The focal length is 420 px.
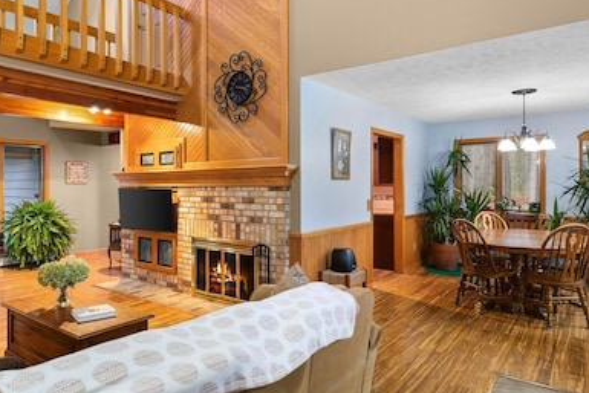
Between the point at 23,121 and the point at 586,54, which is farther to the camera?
the point at 23,121

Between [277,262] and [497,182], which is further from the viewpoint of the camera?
[497,182]

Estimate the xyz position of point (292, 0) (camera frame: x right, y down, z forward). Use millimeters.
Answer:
(-30, -1956, 4179)

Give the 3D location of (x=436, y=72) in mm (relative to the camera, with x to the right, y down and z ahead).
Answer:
(1307, -1155, 4003)

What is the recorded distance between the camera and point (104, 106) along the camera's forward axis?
4382mm

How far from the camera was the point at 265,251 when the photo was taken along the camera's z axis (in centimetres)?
443

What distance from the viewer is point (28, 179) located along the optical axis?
7176 millimetres

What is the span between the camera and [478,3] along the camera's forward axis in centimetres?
323

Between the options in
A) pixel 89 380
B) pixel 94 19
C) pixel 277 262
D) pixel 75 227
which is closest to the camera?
pixel 89 380

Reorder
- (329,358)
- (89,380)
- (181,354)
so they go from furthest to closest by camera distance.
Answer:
(329,358) > (181,354) > (89,380)

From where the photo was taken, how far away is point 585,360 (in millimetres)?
3229

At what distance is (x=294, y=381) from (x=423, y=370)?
1784mm

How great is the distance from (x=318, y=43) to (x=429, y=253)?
391 cm

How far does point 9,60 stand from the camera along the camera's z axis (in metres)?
3.43

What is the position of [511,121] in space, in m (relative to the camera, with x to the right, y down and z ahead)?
(3.16, -1.10, 6.41)

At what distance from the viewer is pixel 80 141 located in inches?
306

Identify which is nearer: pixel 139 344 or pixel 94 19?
pixel 139 344

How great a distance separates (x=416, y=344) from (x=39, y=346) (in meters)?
2.80

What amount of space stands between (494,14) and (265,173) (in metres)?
2.40

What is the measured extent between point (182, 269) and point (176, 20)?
305cm

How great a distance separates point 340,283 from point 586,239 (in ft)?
7.05

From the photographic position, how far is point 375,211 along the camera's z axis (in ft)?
21.2

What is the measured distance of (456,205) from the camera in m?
6.34
